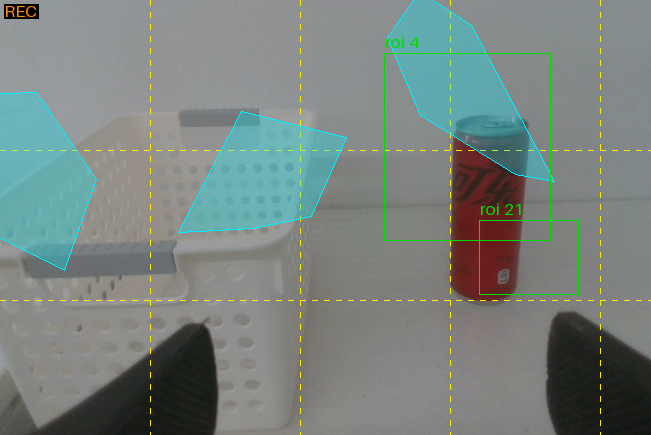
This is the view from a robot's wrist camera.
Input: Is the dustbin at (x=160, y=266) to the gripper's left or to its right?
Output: left
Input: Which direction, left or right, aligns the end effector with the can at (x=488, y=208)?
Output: right
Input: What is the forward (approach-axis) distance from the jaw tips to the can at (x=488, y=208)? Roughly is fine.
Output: 28 cm
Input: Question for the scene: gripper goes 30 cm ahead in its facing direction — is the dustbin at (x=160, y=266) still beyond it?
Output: no
